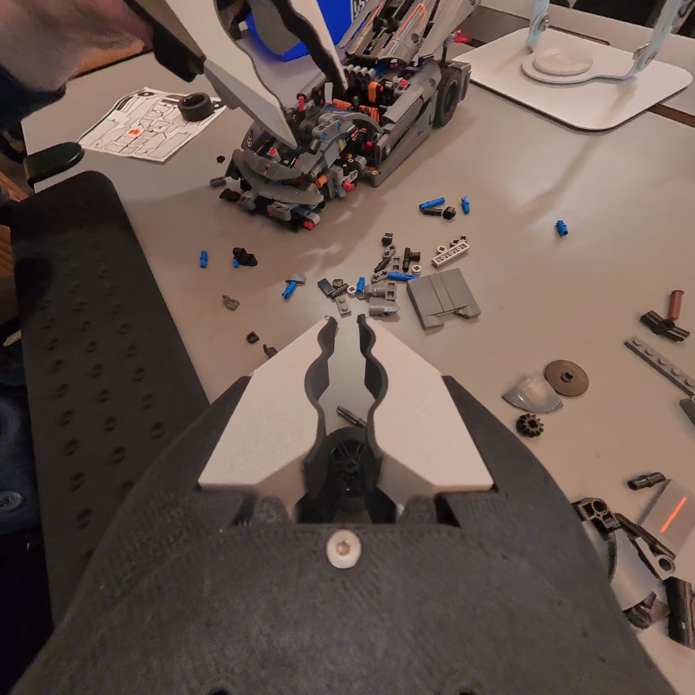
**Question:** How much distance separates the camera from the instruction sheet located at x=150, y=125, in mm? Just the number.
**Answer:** 385

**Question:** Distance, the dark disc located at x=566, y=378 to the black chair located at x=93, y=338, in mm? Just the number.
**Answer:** 317

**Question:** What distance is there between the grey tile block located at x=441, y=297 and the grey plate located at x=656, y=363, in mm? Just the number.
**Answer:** 132

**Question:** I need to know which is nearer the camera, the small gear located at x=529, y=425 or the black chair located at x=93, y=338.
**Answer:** small gear

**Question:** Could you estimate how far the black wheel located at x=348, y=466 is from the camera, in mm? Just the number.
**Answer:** 158

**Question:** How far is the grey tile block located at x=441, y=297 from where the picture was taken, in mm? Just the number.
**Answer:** 209

